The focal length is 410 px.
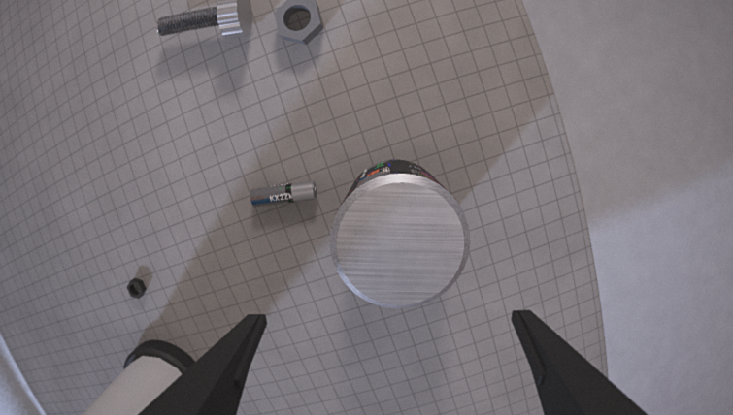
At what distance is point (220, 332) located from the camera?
1.135 feet

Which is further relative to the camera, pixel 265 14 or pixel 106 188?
pixel 106 188

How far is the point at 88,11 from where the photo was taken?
0.296 metres

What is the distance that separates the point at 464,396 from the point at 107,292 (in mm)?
358

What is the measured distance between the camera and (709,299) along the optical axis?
3.750 ft

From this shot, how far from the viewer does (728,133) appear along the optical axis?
102.9 centimetres

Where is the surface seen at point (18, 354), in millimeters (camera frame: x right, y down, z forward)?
(-448, 189, 374)

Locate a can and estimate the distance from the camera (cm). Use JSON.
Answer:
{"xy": [399, 236], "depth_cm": 20.9}

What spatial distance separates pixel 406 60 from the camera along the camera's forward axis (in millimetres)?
297

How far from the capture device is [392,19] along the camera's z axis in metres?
0.291

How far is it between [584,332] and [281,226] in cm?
28.8

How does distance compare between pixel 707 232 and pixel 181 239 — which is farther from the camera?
pixel 707 232

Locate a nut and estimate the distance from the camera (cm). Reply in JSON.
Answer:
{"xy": [292, 9], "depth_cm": 28.3}

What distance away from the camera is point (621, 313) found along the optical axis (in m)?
1.164

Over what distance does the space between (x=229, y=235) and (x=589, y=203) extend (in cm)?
109.6

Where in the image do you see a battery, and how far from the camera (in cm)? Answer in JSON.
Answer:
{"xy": [283, 193], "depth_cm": 30.5}

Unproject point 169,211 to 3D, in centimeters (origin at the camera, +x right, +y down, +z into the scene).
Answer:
(-16.9, 0.4, 32.7)

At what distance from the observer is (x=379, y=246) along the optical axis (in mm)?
210

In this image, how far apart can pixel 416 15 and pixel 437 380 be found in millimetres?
310

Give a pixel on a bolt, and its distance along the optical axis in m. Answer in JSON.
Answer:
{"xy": [227, 15], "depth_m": 0.261}
